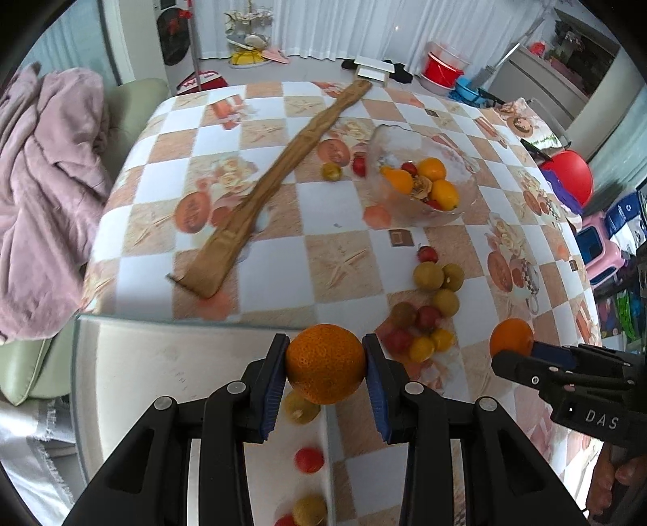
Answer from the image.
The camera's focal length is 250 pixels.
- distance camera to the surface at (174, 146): 25.1 cm
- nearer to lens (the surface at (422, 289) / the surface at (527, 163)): the surface at (422, 289)
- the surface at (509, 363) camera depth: 12.4 cm
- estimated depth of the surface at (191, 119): 27.5 cm
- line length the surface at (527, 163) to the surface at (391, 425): 55.9 cm
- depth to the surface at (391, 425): 6.5 cm
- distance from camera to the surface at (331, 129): 29.5 cm
